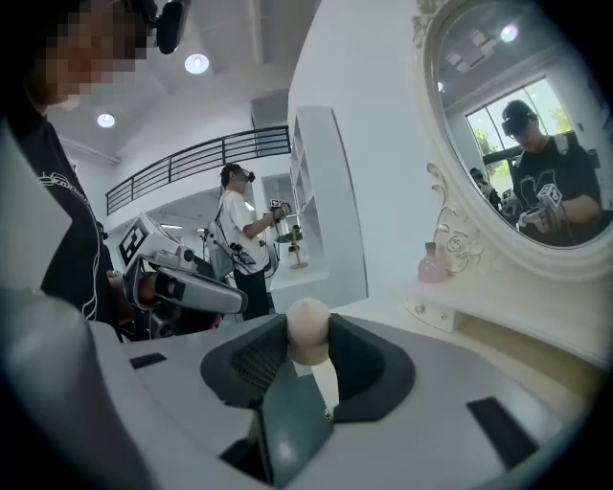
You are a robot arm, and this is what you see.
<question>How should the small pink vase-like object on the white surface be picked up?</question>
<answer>Gently, around its body</answer>
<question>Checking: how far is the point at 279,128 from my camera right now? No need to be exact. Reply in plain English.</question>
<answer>Roughly 278 cm.</answer>
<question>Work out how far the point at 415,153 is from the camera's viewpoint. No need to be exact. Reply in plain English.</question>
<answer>That's 34 cm.</answer>
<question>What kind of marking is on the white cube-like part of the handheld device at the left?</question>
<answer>It has a black and white square marker pattern.</answer>
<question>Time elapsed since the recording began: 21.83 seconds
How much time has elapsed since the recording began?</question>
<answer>21.83 seconds</answer>
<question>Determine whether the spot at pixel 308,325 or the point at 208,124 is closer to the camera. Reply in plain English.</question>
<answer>The nearer one is the spot at pixel 308,325.</answer>
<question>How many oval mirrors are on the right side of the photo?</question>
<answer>One</answer>
